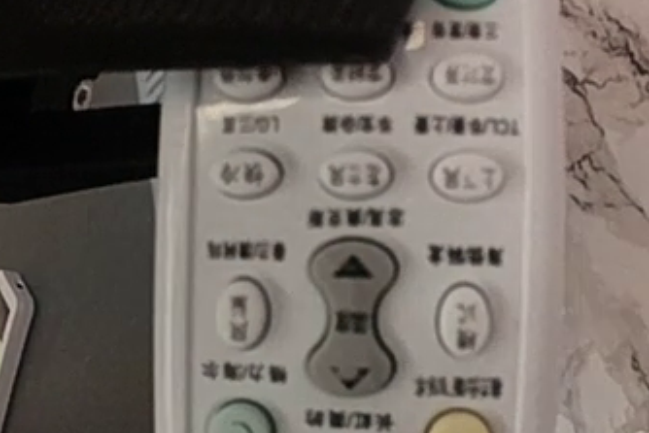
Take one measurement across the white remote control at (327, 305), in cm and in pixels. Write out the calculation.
Physical span ≈ 4.6 cm
Edges: (160, 305), (562, 305)
Span in the image = 562 − 160 = 402 px
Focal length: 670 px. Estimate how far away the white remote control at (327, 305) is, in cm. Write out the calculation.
Distance from the camera = focal length × physical span ÷ span in the image = 670 × 4.6 ÷ 402 = 7.7 cm
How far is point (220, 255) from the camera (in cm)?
7.4
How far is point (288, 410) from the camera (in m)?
0.073
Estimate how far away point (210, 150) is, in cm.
7.4
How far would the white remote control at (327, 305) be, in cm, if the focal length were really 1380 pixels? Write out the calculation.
Distance from the camera = focal length × physical span ÷ span in the image = 1380 × 4.6 ÷ 402 = 15.8 cm
